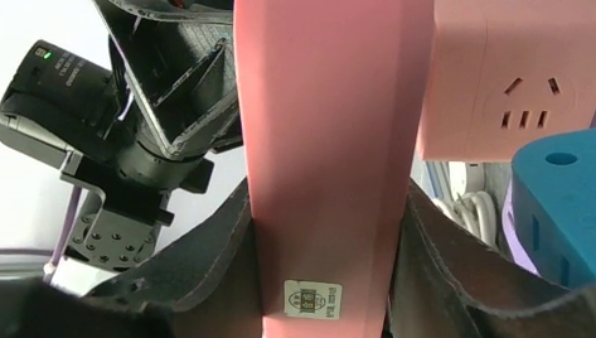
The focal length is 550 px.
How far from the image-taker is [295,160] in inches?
3.84

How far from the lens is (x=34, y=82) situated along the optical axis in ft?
1.049

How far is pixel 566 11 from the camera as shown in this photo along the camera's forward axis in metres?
0.164

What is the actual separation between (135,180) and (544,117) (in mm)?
263

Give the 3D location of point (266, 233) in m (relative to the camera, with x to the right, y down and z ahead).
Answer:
(-0.006, 0.013, 0.111)

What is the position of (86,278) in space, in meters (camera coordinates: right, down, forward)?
(-0.153, 0.078, 0.416)

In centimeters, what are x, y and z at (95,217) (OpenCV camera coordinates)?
(-13.4, 3.1, 37.6)

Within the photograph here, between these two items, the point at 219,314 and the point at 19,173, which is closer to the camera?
the point at 219,314

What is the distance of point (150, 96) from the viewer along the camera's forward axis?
249 millimetres

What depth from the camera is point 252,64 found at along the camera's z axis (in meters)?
0.087

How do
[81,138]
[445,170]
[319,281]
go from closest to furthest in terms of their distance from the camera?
1. [319,281]
2. [81,138]
3. [445,170]

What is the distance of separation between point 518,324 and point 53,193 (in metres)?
0.896

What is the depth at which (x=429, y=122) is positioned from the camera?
19.1 centimetres

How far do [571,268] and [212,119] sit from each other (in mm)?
174

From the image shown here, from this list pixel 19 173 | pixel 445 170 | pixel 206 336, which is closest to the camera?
pixel 206 336

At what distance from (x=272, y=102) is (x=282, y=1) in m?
0.017

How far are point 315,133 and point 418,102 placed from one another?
0.060 feet

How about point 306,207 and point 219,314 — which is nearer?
point 219,314

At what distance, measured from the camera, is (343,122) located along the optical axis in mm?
91

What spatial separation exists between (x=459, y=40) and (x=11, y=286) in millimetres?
158

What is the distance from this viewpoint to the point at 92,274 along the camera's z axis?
412 mm

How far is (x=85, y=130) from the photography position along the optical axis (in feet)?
1.101
